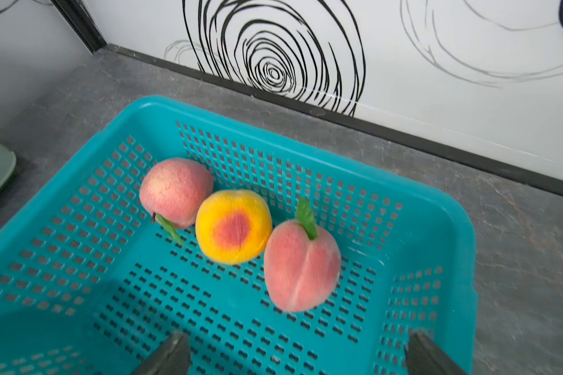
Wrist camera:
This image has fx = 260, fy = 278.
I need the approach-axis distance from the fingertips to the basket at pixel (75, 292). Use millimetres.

121 millimetres

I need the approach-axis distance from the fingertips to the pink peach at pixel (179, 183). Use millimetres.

172 millimetres

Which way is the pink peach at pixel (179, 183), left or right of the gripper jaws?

Left

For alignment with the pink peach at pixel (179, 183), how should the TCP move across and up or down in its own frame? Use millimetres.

124 millimetres to the left, 46 millimetres down

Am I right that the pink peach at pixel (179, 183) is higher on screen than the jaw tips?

Yes

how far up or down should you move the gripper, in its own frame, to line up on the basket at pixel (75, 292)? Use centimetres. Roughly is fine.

14 centimetres down

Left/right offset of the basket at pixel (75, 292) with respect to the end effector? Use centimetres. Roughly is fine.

23 centimetres to the left

